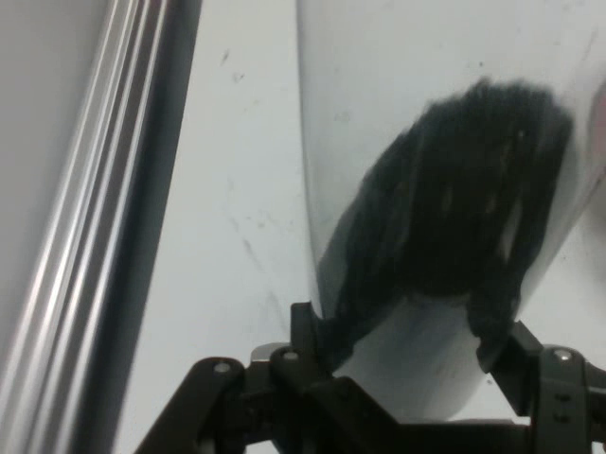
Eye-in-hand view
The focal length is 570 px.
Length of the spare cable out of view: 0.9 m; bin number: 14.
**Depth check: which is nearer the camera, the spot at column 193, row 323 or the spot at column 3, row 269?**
The spot at column 193, row 323.

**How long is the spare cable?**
The spare cable is 0.9 m long.

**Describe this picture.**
A black gripper is at the bottom of a slightly blurry view of a dark, fuzzy-edged shape on something pale and rounded, with a white surface and a shiny metal strip to the left.

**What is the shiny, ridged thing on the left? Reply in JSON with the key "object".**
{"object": "metal rail"}

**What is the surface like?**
It is a plain white surface with a few dark scuff marks.

